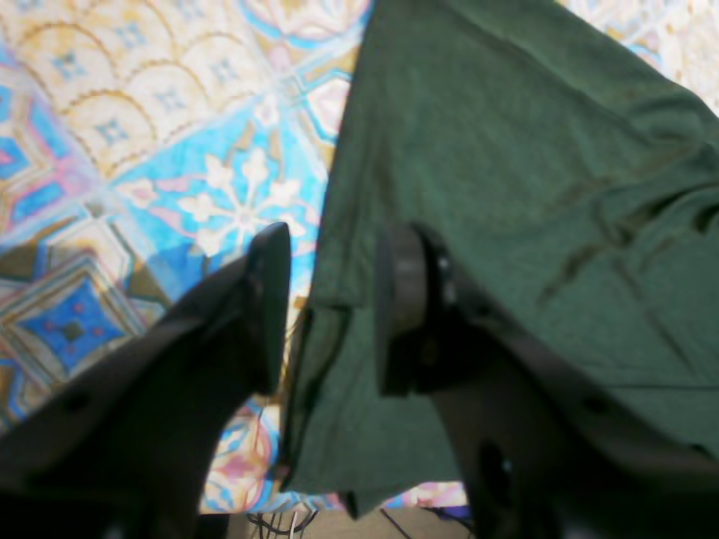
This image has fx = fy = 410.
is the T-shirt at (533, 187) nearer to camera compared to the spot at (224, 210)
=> no
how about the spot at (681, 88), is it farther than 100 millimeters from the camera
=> yes
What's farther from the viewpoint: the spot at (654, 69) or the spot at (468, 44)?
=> spot at (654, 69)
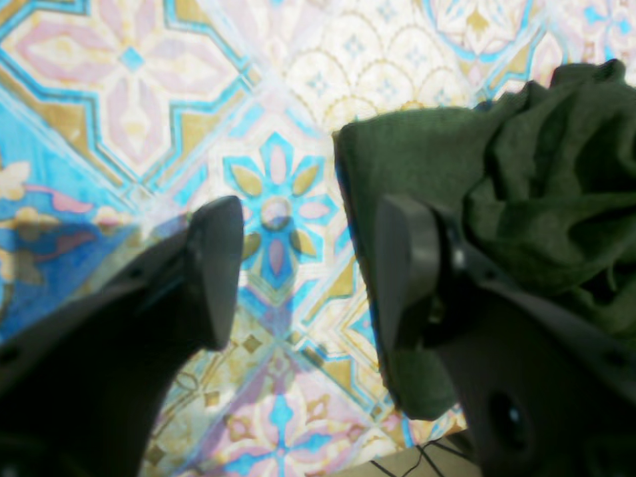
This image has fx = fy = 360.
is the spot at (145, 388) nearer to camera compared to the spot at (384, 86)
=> yes
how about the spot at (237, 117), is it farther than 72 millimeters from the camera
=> yes
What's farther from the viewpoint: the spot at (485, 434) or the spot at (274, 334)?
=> spot at (274, 334)
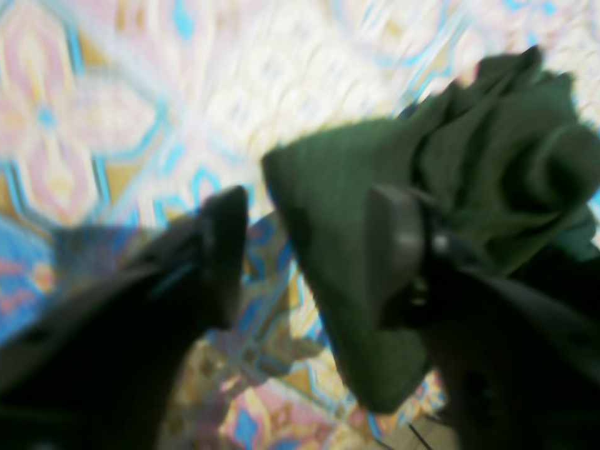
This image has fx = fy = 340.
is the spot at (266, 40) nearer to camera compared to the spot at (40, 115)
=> no
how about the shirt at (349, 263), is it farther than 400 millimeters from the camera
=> no
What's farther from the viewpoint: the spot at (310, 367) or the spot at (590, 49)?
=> spot at (590, 49)
